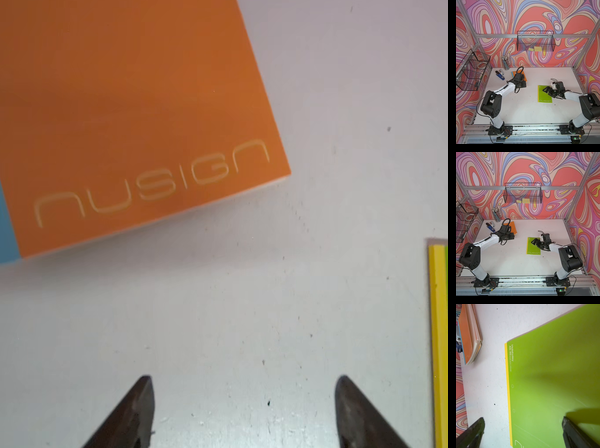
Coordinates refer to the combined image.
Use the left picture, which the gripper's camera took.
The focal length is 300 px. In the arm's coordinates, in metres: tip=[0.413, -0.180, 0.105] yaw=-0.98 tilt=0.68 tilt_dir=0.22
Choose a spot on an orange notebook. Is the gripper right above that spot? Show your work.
Orange notebook: at (114, 102)
Where the gripper would land: (201, 339)
Error right in the image: about -0.052 m
Error up in the image: about 0.120 m
Image right, in the arm's axes = (cos(yaw), sin(yaw)) = (cos(-0.98), sin(-0.98)) = (0.557, -0.830)
Image up, in the arm's axes = (-sin(yaw), cos(yaw)) = (0.830, 0.557)
Move = error right * image right + error up * image up = -0.052 * (0.557, -0.830) + 0.120 * (0.830, 0.557) = (0.071, 0.110) m
Goal = tip + move = (0.413, -0.180) + (0.071, 0.110) = (0.484, -0.070) m
Distance to move = sqrt(0.071^2 + 0.110^2) = 0.131 m
Lined up (within 0.02 m)? 0.131 >= 0.02, so no
